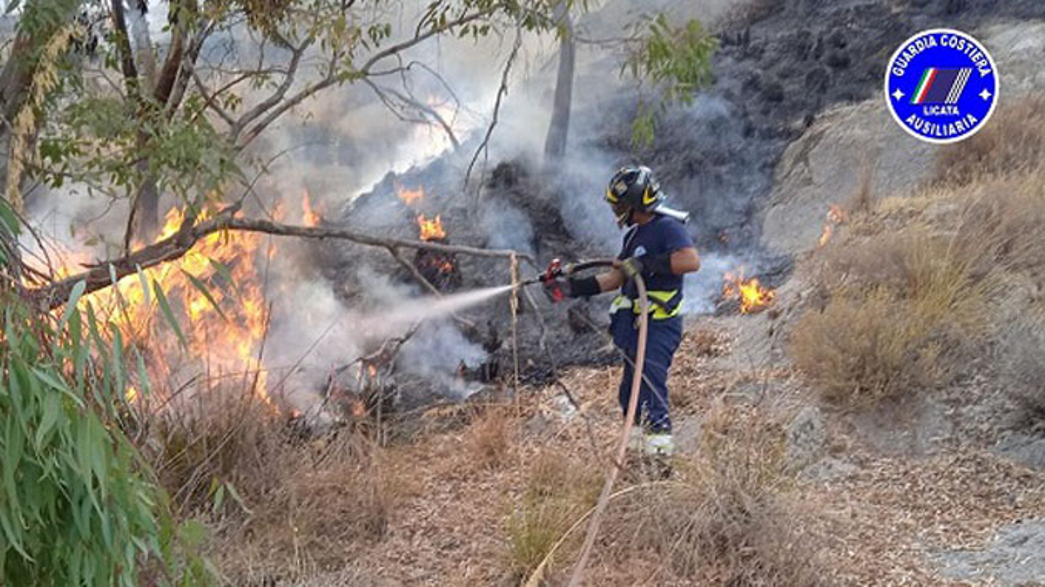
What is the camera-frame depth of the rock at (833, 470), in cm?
582.4
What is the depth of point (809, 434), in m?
6.090
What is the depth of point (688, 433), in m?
6.684
